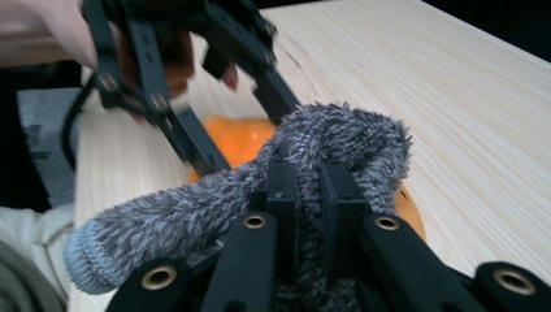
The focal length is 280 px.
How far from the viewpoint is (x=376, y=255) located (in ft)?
0.20

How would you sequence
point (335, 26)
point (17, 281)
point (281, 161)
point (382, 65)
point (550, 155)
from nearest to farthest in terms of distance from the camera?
point (281, 161) < point (17, 281) < point (550, 155) < point (382, 65) < point (335, 26)

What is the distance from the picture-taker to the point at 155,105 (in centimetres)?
12.7

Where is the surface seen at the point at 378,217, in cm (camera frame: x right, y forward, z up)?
(2.7, 7.3, -1.6)

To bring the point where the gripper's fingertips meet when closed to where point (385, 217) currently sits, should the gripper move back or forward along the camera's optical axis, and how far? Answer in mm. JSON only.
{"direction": "back", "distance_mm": 40}

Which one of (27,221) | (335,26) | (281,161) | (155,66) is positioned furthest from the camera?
(335,26)

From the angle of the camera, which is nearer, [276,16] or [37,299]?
[37,299]

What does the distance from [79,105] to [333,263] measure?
32.2cm

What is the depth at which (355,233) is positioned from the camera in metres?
0.07

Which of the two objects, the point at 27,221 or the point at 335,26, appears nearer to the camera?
the point at 27,221

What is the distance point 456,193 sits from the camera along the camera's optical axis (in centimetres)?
24.0

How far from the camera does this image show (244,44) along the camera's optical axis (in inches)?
6.26

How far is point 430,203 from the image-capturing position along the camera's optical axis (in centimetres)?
23.1

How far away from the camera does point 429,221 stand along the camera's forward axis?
0.719 feet

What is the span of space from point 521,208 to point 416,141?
99mm

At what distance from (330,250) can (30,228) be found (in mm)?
347

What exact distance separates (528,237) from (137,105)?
0.927 ft

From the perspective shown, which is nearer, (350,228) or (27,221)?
(350,228)

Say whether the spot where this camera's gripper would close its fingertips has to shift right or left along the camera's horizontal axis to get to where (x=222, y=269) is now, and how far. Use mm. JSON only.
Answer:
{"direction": "left", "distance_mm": 19}

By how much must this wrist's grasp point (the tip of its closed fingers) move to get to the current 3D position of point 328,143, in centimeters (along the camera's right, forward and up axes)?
(1.3, 0.2, 1.1)

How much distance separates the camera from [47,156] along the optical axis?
114.2 centimetres

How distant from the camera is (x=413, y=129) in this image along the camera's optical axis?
29.5cm

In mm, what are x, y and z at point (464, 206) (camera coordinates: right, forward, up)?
(156, 231, -41)

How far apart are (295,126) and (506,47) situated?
49.9cm

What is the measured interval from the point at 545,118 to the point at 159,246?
413mm

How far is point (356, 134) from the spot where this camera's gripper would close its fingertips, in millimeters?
31

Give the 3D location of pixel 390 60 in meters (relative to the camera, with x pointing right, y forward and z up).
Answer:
(0.161, 0.394, 0.133)
